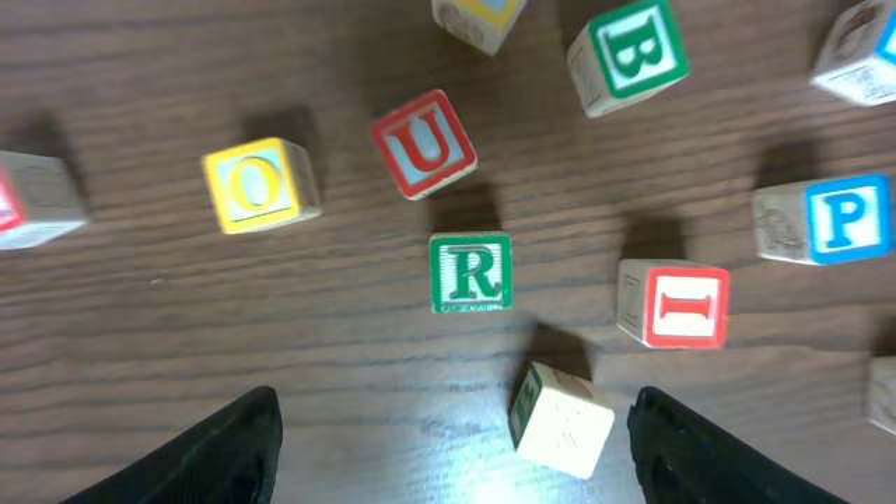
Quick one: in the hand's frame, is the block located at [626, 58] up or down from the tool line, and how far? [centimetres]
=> 6.3 centimetres up
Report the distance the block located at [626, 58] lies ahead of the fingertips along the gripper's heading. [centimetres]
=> 10.2 centimetres
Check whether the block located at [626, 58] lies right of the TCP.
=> yes
